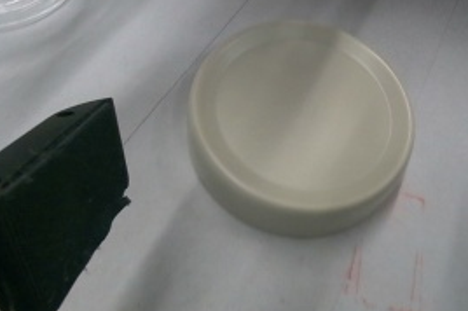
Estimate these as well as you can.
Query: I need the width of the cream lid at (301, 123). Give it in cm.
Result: 7.9 centimeters
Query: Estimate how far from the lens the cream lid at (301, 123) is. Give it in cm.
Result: 13.2 centimeters
